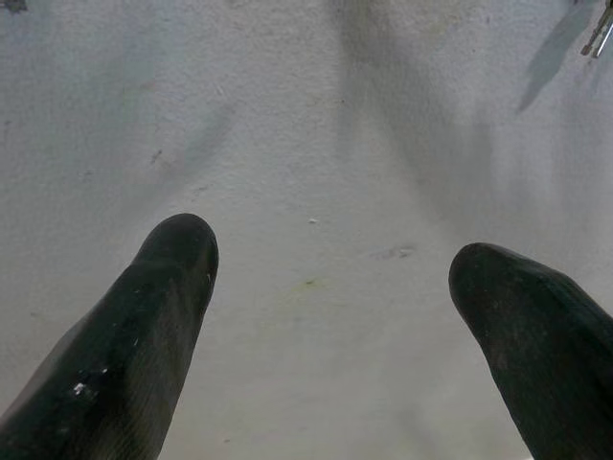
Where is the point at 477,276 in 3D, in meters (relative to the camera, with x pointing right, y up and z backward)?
(0.040, -0.011, -0.092)

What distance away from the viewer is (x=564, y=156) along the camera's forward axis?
0.280 meters

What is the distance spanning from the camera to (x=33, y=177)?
0.193 metres

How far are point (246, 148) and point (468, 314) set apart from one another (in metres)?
0.155

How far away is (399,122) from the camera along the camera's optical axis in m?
0.229

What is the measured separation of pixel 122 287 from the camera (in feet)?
0.227

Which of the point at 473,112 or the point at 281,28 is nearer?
the point at 281,28

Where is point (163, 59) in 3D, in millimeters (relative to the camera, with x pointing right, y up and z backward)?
(-68, 78, -178)

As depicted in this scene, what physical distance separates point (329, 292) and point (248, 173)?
0.413 feet

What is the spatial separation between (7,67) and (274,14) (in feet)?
0.384

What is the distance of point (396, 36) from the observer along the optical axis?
7.80 inches

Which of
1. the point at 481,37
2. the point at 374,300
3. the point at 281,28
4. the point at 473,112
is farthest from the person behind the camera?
the point at 374,300

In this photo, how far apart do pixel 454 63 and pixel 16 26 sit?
0.682 ft

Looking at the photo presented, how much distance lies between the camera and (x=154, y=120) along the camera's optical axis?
19.3 cm

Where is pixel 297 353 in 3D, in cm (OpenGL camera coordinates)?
(-1.2, -10.9, -34.3)

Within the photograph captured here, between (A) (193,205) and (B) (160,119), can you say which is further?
(A) (193,205)

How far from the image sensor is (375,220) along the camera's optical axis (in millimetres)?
272

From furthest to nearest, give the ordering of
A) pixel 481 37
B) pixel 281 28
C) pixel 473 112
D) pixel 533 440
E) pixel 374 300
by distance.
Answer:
pixel 374 300
pixel 473 112
pixel 481 37
pixel 281 28
pixel 533 440

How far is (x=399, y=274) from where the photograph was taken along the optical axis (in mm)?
315

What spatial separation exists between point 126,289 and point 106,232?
0.177 m

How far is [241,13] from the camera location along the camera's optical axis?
0.175 m

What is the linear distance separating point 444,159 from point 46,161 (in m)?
0.228

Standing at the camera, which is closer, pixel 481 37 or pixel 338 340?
pixel 481 37
